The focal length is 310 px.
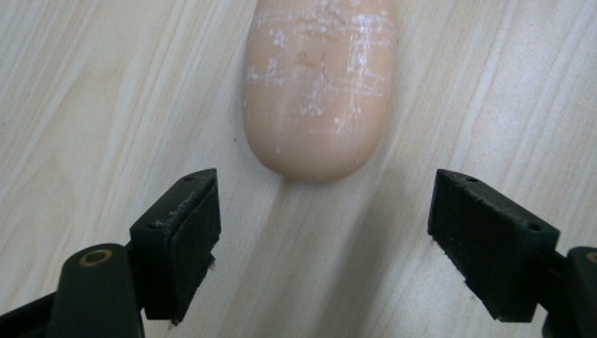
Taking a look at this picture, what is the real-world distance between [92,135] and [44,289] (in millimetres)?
76

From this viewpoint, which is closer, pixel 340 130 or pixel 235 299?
pixel 340 130

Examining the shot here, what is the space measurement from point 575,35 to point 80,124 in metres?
0.22

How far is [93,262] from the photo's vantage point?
0.204ft

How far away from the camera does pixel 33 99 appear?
151 millimetres

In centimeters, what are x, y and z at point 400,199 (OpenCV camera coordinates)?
(4.3, 1.3, 12.9)

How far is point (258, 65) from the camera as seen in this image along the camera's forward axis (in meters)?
0.11

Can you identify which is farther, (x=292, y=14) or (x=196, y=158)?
(x=196, y=158)

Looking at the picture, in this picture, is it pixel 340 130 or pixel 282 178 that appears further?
pixel 282 178

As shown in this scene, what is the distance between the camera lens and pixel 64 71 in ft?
0.49

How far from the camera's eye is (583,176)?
0.398ft

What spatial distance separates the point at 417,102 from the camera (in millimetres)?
130

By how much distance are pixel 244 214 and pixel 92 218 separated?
74 mm

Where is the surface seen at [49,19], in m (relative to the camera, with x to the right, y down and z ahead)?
(-0.125, -0.076, 0.153)

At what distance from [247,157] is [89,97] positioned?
8.5cm

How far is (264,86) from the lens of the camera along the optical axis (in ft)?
0.36

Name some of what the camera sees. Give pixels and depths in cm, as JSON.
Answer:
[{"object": "potato", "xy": [317, 85], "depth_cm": 10.7}]

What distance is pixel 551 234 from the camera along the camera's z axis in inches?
2.45
